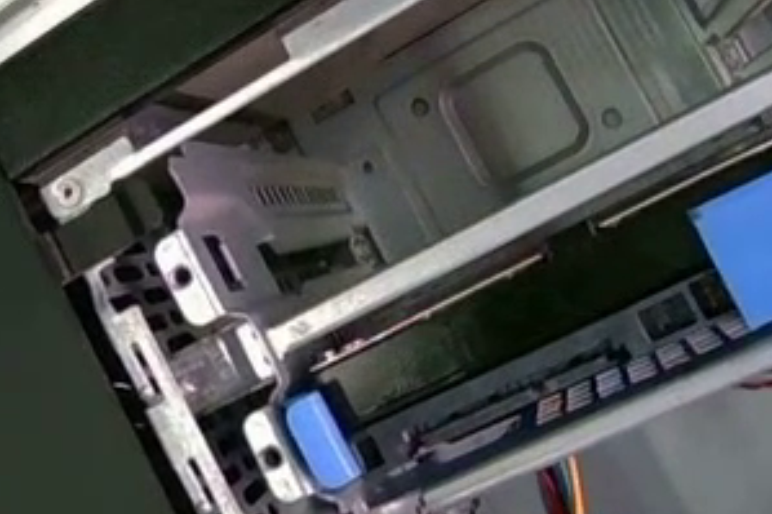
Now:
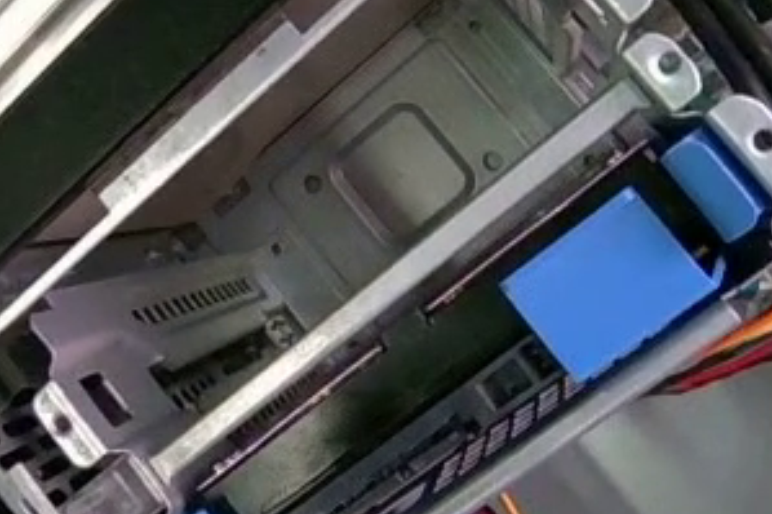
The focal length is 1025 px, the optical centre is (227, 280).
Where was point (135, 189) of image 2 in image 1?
[323, 38]
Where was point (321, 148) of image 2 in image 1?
[437, 72]
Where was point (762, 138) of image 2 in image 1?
out of view
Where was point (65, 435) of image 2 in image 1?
[183, 288]
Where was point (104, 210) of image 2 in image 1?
[283, 57]
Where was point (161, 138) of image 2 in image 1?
out of view
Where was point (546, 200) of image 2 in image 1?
[750, 134]
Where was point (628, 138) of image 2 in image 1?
out of view
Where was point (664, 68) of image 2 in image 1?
out of view
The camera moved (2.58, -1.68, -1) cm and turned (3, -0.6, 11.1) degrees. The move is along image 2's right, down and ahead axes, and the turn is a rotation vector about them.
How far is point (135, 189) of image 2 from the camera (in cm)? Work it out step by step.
Same point in image 1: (323, 38)
Lens distortion: small
Corrected for the turn = (323, 38) rotated by (-3, 0.6, -11.1) degrees = (290, 79)
Shift in x = 290 − 135 = 155 px
Pixels from centre = 290 − 227 = 63 px
Depth = (focal length × move right − pixels from centre × move ahead) ÷ shift = (1025 × 2.58 − 63 × (-1)) ÷ 155 = (2644.5 − (-63)) ÷ 155 = 2707.5 ÷ 155 = 17.5 cm
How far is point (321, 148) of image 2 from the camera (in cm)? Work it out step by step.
Same point in image 1: (437, 72)
Lens distortion: small
Corrected for the turn = (437, 72) rotated by (-3, 0.6, -11.1) degrees = (407, 90)
Shift in x = 407 − 321 = 86 px
Pixels from centre = 407 − 227 = 180 px
Depth = (focal length × move right − pixels from centre × move ahead) ÷ shift = (1025 × 2.58 − 180 × (-1)) ÷ 86 = (2644.5 − (-180)) ÷ 86 = 2824.5 ÷ 86 = 32.8 cm
